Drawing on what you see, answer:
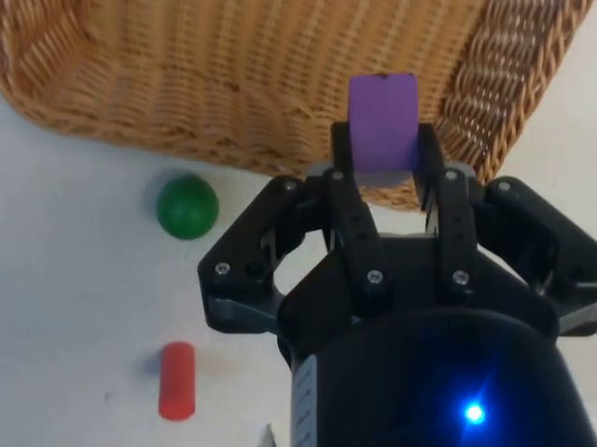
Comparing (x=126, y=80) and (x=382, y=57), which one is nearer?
(x=126, y=80)

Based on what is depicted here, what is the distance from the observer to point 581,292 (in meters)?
0.148

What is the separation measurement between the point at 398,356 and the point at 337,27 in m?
0.279

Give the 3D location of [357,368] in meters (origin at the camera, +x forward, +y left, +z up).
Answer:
(0.114, -0.011, -0.027)

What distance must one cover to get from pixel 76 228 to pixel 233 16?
0.624 ft

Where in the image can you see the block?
(382,121)

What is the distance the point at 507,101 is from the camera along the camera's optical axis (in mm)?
344

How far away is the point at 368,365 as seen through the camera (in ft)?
0.371

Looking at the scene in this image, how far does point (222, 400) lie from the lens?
537 mm

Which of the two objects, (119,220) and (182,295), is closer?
(119,220)

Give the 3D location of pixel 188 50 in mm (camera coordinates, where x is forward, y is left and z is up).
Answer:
(344, 67, 110)

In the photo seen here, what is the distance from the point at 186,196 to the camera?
0.378m

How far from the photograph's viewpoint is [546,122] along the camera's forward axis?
410 millimetres

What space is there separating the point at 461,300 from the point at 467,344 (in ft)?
0.064

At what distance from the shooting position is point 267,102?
36.6 cm

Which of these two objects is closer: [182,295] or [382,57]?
[382,57]

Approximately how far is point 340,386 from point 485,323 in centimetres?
3.3

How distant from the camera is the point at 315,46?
0.353 meters
